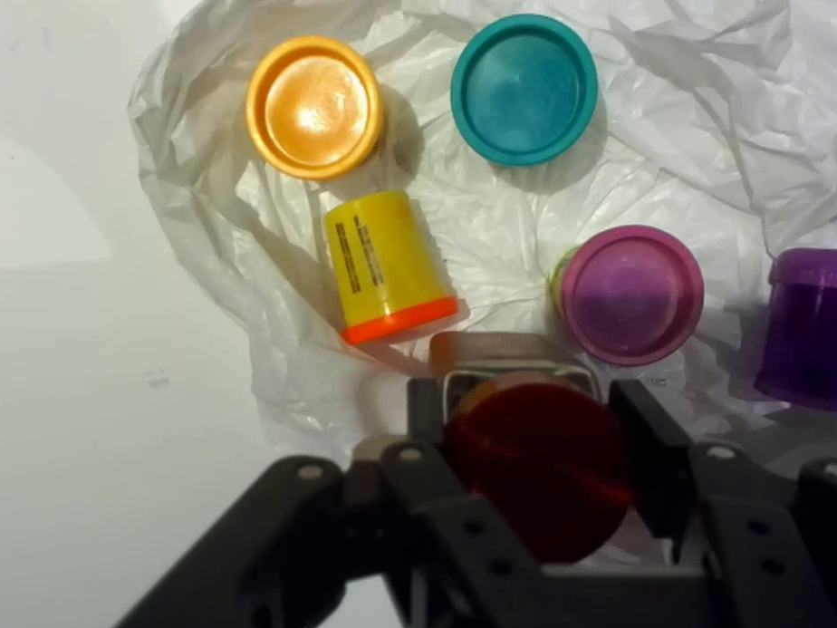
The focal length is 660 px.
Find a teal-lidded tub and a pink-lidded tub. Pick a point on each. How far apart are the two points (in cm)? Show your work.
Teal-lidded tub: pixel (524, 90), depth ≈ 23.5 cm
Pink-lidded tub: pixel (630, 294), depth ≈ 24.1 cm
Offset in the image plane ≈ 8.2 cm
Depth offset = 24.1 − 23.5 = 0.6 cm
Straight-line distance = √(offset in the image plane² + depth offset²) = √(8.2² + 0.6²) = 8.2 cm
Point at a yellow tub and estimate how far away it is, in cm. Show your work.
Location: (389, 264)
Edges: (335, 281), (435, 255)
Size in pixels = √((435 − 335)² + (281 − 255)²) = 103 px
Actual size ≈ 4.2 cm
Distance from the camera = focal length × actual size ÷ size in pixels = 660 × 4.2 ÷ 103 = 26.9 cm
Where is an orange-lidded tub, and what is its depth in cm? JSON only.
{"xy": [312, 108], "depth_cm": 24.6}
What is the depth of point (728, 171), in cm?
26.7
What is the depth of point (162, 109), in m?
0.236
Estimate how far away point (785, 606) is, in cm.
7.9
